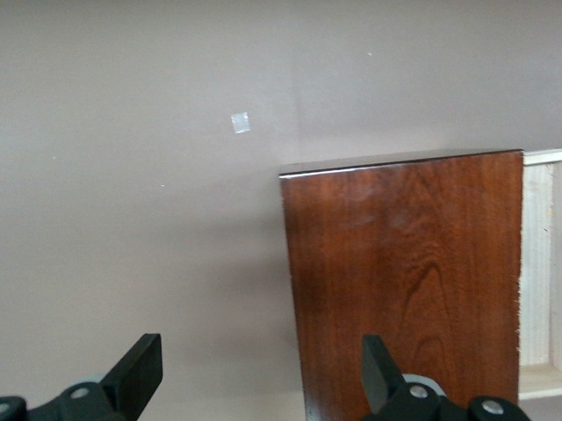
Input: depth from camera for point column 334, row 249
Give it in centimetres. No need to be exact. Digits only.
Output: 37
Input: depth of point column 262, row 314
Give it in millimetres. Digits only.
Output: 610
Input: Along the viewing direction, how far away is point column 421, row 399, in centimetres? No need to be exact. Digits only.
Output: 10
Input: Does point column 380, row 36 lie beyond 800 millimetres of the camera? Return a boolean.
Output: false
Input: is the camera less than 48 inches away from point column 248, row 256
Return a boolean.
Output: true
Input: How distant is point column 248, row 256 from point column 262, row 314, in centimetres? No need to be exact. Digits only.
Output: 11
